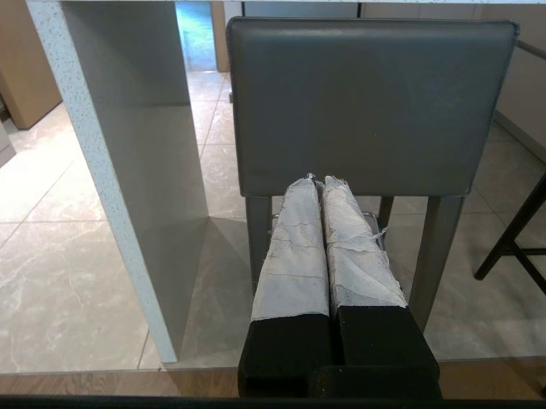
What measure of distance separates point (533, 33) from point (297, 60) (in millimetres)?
1733

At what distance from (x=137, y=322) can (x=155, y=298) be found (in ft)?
1.018

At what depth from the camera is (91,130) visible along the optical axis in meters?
0.543

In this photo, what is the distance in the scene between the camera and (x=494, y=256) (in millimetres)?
1034

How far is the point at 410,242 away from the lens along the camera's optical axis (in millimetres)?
1259

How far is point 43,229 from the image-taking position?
1.344 metres

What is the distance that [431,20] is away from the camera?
462 mm

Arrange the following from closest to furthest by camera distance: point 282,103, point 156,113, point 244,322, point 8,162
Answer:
point 282,103
point 156,113
point 244,322
point 8,162

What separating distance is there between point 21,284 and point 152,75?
818mm

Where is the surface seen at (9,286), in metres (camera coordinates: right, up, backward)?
(-0.798, -0.250, -1.128)

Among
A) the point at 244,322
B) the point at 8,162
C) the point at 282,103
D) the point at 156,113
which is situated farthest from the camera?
the point at 8,162

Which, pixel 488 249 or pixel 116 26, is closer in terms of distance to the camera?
pixel 116 26

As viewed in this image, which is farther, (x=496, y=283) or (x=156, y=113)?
(x=496, y=283)

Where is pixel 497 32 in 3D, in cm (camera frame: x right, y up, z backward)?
(28.0, 21.5, -44.9)

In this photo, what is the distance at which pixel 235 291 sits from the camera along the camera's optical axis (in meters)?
1.105

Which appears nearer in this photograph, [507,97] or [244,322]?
[244,322]

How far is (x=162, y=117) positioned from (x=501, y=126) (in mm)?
1861

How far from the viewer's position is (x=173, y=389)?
2.858 ft

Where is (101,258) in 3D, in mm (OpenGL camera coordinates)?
(-562, -178, -1219)

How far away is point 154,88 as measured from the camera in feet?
2.585

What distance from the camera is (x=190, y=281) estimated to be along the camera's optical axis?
1.075 m

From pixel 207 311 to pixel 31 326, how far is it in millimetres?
476

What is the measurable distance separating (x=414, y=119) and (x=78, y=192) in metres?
1.418
